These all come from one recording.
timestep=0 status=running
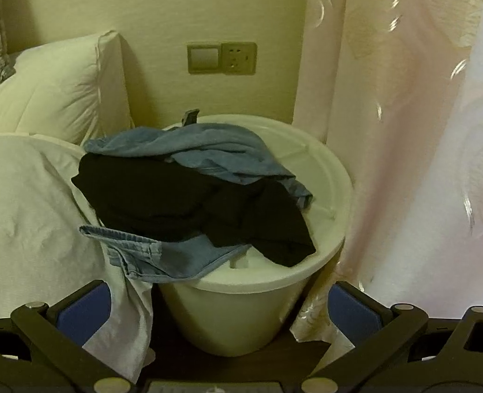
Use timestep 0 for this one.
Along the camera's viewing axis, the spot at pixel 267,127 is 0.828 m out.
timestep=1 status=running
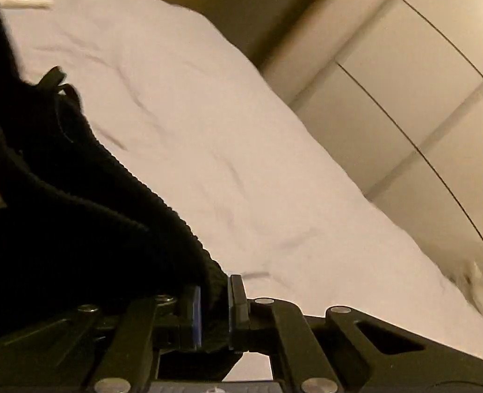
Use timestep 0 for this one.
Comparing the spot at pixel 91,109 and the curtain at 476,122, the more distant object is the spot at pixel 91,109.
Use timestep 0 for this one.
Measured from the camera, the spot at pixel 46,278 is 0.479 m away.
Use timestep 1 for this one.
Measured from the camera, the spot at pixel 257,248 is 0.623 m away.
